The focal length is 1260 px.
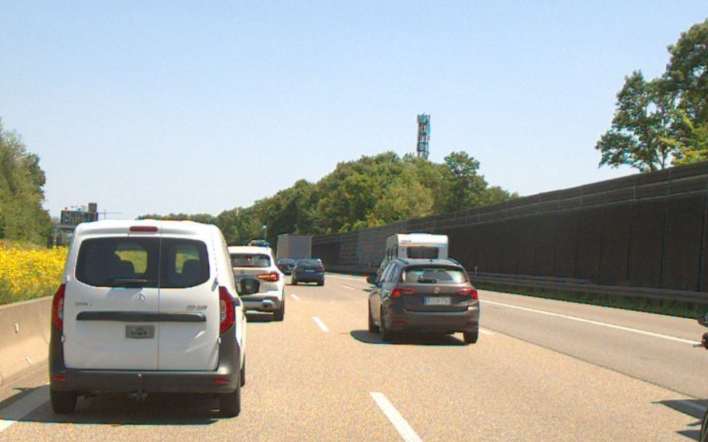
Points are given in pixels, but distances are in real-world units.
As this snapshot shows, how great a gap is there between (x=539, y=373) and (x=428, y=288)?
4759 millimetres

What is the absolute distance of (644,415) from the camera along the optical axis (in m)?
13.0

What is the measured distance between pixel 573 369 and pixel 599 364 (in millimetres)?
1065

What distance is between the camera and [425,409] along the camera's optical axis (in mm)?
12998

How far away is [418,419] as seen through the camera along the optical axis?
485 inches

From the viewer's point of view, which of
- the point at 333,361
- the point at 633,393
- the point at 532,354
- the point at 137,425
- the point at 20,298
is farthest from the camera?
the point at 532,354

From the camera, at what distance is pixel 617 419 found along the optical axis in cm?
1248

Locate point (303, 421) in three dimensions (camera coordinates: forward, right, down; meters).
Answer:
(11.88, -0.48, 1.81)

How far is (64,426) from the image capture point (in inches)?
439

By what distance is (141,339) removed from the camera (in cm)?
1054

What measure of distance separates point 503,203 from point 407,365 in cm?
5797

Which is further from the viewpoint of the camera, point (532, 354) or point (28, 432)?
point (532, 354)

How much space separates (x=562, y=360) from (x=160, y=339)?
10.5m

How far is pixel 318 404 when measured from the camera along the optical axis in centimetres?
1320

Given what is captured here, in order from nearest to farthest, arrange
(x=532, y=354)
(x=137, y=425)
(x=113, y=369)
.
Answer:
1. (x=113, y=369)
2. (x=137, y=425)
3. (x=532, y=354)

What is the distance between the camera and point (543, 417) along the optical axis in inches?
495

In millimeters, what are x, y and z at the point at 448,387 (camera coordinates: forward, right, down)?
(15198, 1130, 1913)

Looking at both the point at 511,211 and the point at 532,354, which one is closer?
the point at 532,354

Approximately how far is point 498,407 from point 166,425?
12.3 feet

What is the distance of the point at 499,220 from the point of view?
251 ft

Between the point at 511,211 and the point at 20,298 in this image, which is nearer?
the point at 20,298

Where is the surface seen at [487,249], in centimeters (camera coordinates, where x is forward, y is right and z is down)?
(7937, 828, 173)

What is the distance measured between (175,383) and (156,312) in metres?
0.61
